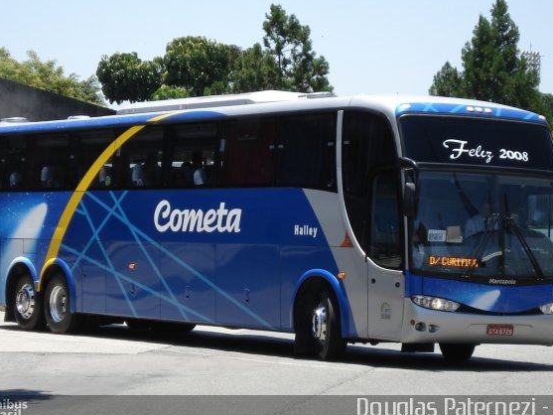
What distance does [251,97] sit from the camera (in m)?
19.8

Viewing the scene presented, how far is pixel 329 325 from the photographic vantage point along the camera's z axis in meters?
17.5

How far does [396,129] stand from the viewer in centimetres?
1661

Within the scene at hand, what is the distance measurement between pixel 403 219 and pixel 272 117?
3.45 metres

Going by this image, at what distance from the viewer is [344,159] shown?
17456 millimetres

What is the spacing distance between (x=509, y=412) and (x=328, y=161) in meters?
6.62

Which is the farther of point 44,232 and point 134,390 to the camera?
point 44,232

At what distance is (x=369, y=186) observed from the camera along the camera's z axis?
17019 millimetres

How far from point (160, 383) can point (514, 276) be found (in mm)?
5061

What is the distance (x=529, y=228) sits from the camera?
16.9 meters

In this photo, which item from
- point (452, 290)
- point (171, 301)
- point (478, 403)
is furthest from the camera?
point (171, 301)

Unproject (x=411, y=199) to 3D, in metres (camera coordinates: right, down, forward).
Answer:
(1.68, -0.11, 16.05)

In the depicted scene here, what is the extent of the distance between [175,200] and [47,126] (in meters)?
4.13

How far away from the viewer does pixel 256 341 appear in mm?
23029

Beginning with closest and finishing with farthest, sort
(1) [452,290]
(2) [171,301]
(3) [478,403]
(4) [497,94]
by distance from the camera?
(3) [478,403] < (1) [452,290] < (2) [171,301] < (4) [497,94]

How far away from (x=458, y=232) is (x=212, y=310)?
502 cm

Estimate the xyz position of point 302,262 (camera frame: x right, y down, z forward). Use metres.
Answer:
(0.37, 0.78, 18.27)

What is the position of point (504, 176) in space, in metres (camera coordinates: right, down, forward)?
(3.00, -0.41, 16.93)

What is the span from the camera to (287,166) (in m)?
18.5

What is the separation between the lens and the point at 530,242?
16915 millimetres

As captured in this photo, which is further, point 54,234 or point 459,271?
point 54,234

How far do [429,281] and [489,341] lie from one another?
117 centimetres
